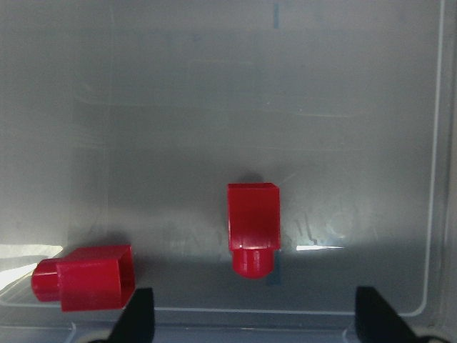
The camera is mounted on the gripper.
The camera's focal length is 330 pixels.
- the red block near <254, 236> measured width (inches): 1
- length of the red block near <254, 236> (inches): 2
- estimated depth of the red block near <254, 236> (inches): 8
